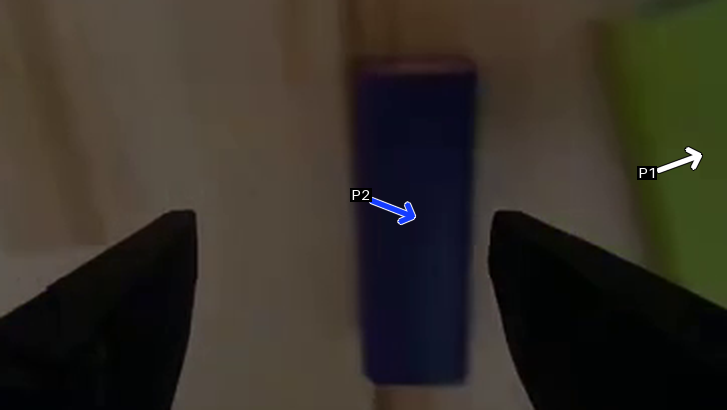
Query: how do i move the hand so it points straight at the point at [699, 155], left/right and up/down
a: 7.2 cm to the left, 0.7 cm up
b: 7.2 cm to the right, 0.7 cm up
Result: b: 7.2 cm to the right, 0.7 cm up
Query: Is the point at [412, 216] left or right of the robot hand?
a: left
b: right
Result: b: right
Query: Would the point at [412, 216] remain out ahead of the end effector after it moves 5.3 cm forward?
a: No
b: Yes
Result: a: No
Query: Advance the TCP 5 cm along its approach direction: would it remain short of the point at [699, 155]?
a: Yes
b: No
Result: b: No
